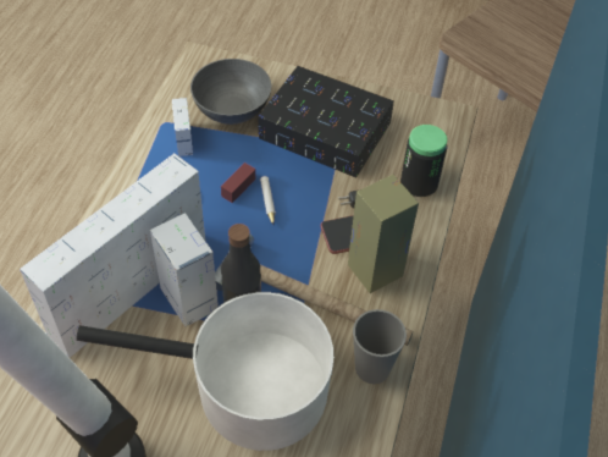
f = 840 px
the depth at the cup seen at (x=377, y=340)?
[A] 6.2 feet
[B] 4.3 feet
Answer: B
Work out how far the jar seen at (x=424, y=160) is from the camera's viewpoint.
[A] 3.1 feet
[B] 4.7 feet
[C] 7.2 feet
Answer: B
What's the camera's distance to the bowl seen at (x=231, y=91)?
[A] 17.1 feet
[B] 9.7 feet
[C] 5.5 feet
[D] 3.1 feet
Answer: C
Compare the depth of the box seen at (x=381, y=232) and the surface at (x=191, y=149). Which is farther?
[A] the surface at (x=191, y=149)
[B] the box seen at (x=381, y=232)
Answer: A
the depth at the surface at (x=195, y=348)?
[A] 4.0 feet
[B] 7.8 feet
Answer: A
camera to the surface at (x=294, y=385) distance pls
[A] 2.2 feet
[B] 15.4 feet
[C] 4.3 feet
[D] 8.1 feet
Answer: C
